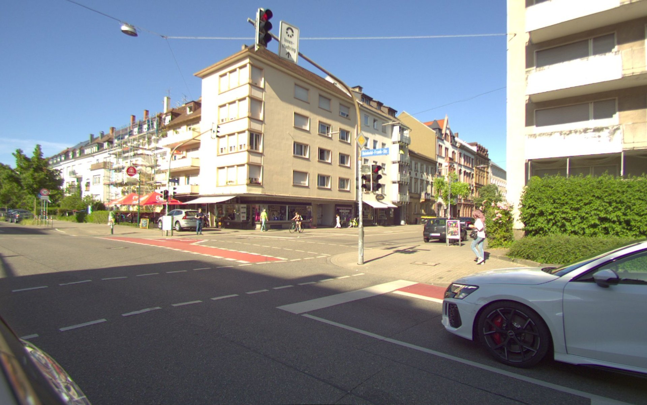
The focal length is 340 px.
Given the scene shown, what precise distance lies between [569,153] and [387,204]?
107ft

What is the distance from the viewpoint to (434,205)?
197 feet

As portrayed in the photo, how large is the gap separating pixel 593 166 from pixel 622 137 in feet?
6.60

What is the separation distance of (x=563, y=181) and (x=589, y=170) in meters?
3.24

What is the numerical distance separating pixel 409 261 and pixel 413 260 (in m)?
0.22

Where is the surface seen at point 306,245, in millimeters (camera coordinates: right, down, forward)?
(-632, 2172, 17133)

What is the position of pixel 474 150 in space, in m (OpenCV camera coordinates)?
(36.93, -11.65, 79.53)

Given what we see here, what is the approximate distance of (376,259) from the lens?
1228 centimetres

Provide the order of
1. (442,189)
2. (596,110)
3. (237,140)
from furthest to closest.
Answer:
1. (442,189)
2. (237,140)
3. (596,110)

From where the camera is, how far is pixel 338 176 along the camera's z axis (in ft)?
124

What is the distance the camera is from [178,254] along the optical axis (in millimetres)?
12031

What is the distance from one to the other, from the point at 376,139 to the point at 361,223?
1166 cm

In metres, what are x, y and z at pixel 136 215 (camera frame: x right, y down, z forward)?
(-20.31, 1.50, 37.60)

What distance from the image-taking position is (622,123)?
13.9m

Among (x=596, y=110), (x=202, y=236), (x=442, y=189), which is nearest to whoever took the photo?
(x=596, y=110)

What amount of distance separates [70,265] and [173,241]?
9.53 metres

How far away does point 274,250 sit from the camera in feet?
46.6

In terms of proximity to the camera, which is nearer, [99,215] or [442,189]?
[99,215]

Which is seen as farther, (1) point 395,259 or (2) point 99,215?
(2) point 99,215

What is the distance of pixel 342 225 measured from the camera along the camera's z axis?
37.2 metres

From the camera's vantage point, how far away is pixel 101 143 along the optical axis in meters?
68.8

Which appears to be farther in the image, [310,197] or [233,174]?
[310,197]

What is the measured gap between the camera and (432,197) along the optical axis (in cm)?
5918
